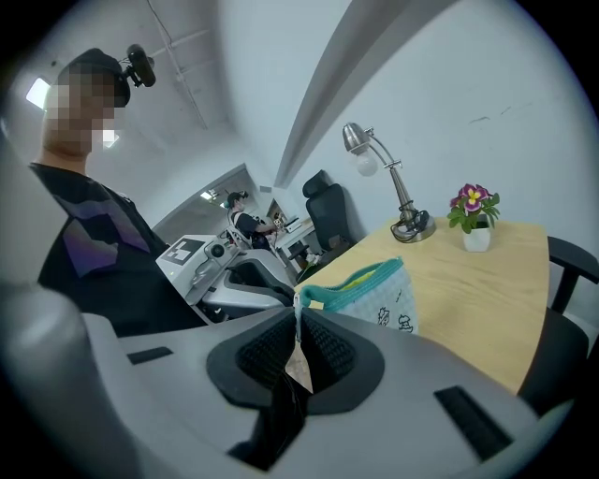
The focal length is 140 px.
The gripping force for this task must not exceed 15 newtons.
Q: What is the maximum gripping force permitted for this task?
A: The maximum permitted gripping force is 15 newtons.
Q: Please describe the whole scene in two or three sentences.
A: A wide-angle view shows a room with pale walls and a light wooden table bearing a metal lamp, a flower in a white pot and a teal-trimmed pouch near the gripper. A person in a dark top and cap stands on the left, with their face blurred. Another person, a black office chair and a further desk are visible in the background.
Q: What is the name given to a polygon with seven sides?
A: A heptagon
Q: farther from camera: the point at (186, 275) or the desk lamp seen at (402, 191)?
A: The desk lamp seen at (402, 191).
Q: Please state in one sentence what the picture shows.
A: The picture shows a gripper at a wooden table with a teal and white pouch, a metal desk lamp and a potted flower, while a person in dark clothing stands to the left.
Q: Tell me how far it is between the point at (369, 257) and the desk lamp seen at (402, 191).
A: 9.9 inches.
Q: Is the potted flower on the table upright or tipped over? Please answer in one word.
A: Upright
